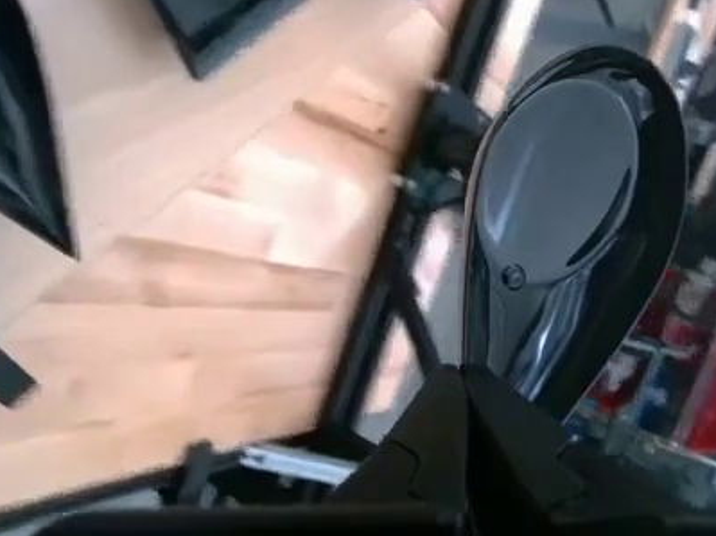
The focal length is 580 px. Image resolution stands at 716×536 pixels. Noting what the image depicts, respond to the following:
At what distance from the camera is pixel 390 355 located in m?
0.756

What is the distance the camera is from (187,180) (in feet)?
0.821

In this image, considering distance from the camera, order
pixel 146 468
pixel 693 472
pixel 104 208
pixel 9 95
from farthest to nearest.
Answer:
1. pixel 693 472
2. pixel 146 468
3. pixel 104 208
4. pixel 9 95

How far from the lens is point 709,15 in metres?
1.758

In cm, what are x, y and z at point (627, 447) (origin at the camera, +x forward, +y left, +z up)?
(386.1, -189.4, -126.2)

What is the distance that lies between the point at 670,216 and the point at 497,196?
0.040 meters

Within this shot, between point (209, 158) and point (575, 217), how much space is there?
7.09 inches

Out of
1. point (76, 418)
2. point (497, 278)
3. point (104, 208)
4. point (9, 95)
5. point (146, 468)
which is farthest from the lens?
point (146, 468)

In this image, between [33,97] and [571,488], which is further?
[33,97]

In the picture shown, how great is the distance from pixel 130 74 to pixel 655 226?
7.19 inches

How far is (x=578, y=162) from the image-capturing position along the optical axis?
0.113 meters

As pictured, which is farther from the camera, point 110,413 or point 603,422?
point 603,422

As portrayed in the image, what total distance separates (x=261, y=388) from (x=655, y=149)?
1.702ft

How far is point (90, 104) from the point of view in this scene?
0.685 ft

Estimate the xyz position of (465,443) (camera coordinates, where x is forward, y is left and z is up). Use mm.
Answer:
(74, -14, -23)

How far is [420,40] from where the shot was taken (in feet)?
1.943

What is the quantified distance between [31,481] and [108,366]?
92 mm

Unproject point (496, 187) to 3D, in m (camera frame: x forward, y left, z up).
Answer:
(0.110, -0.027, 0.015)

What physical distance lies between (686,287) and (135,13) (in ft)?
14.128

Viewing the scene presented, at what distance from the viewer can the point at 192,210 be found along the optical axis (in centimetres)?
44.6

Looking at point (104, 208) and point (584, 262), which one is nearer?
point (584, 262)

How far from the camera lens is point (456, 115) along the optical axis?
0.648 metres

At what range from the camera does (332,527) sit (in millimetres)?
35
